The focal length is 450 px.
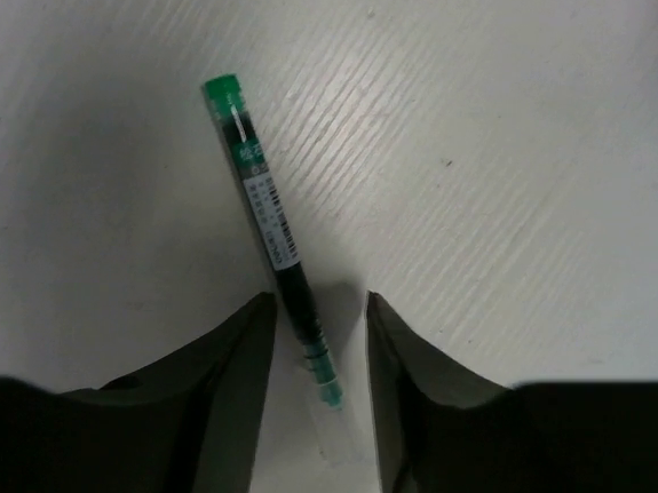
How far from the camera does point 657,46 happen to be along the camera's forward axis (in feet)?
0.53

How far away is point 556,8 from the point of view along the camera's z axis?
0.490 feet

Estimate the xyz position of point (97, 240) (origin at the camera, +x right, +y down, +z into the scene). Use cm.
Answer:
(-6.9, -0.2, 13.4)

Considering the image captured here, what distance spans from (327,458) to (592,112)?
0.16m

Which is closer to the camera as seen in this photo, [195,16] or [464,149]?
[195,16]

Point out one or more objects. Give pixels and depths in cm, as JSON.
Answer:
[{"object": "green pen", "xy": [258, 190], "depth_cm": 13.5}]

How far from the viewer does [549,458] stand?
0.100 ft

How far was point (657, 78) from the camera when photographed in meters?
0.17

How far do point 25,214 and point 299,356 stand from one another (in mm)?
94

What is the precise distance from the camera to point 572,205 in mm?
170

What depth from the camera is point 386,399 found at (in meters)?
0.09

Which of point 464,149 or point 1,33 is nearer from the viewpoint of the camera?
point 1,33

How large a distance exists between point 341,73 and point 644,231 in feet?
0.47

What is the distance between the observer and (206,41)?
0.13 meters

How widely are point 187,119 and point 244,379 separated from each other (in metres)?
0.08

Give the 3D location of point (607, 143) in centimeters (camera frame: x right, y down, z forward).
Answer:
(10.6, -3.9, 16.7)

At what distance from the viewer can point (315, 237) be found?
5.88 inches

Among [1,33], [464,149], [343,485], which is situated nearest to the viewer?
[1,33]
